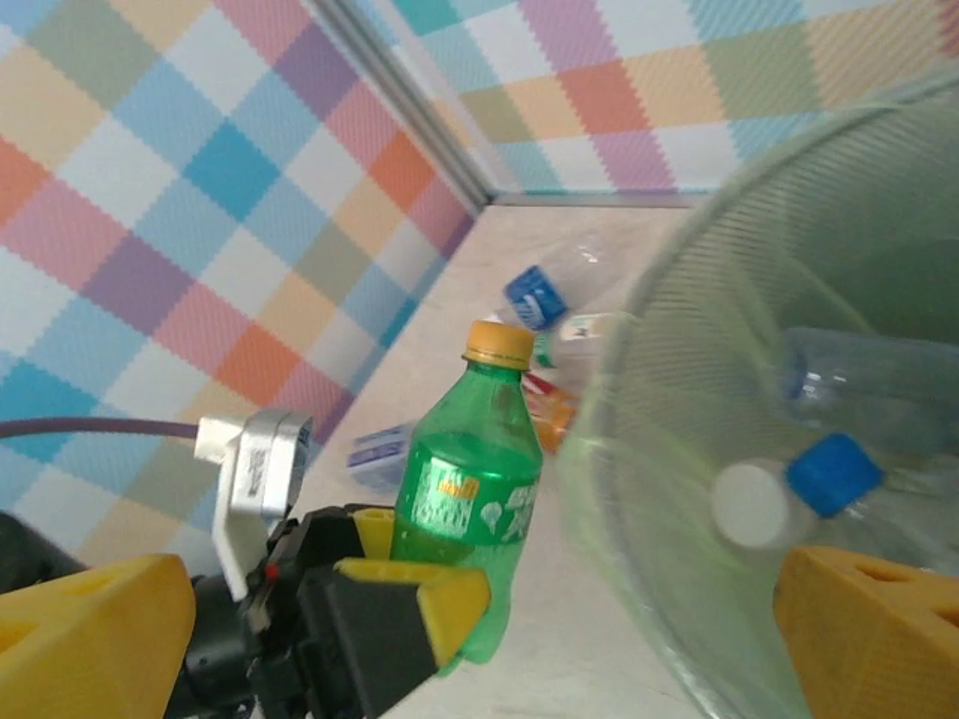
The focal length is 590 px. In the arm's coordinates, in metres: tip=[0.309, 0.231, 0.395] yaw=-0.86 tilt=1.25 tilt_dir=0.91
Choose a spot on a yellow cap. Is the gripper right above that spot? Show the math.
Yellow cap: at (504, 345)
Spot straight below the gripper: (678, 706)
Error right in the picture ≈ -0.039 m
Error up in the picture ≈ 0.143 m
Picture right, in the arm's axes = (cos(yaw), sin(yaw)) = (cos(-0.86), sin(-0.86)) = (0.652, -0.758)
Picture up, in the arm's axes = (-sin(yaw), cos(yaw)) = (0.758, 0.652)
Move = error right × picture right + error up × picture up = -0.039 × (0.652, -0.758) + 0.143 × (0.758, 0.652) = (0.083, 0.123) m
New position = tip + move = (0.309, 0.231) + (0.083, 0.123) = (0.392, 0.354) m
Length of the move = √(0.083² + 0.123²) = 0.148 m
Lined up (within 0.02 m)? 0.148 ≥ 0.02, so no
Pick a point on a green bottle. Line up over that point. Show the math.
Green bottle: at (468, 493)
Spot straight below the gripper: (678, 706)
Error right in the picture ≈ -0.071 m
Error up in the picture ≈ 0.090 m
Picture right, in the arm's axes = (cos(yaw), sin(yaw)) = (cos(-0.86), sin(-0.86)) = (0.652, -0.758)
Picture up, in the arm's axes = (-sin(yaw), cos(yaw)) = (0.758, 0.652)
Move = error right × picture right + error up × picture up = -0.071 × (0.652, -0.758) + 0.090 × (0.758, 0.652) = (0.022, 0.112) m
New position = tip + move = (0.309, 0.231) + (0.022, 0.112) = (0.331, 0.343) m
Length of the move = √(0.022² + 0.112²) = 0.114 m
Already lined up (within 0.02 m)? 0.114 ≥ 0.02, so no
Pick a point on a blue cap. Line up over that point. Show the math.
Blue cap: at (833, 472)
Spot straight below the gripper: (678, 706)
Error right in the picture ≈ 0.062 m
Error up in the picture ≈ 0.084 m
Picture right, in the arm's axes = (cos(yaw), sin(yaw)) = (cos(-0.86), sin(-0.86)) = (0.652, -0.758)
Picture up, in the arm's axes = (-sin(yaw), cos(yaw)) = (0.758, 0.652)
Move = error right × picture right + error up × picture up = 0.062 × (0.652, -0.758) + 0.084 × (0.758, 0.652) = (0.104, 0.008) m
New position = tip + move = (0.309, 0.231) + (0.104, 0.008) = (0.413, 0.239) m
Length of the move = √(0.104² + 0.008²) = 0.104 m
Already lined up (within 0.02 m)? 0.104 ≥ 0.02, so no
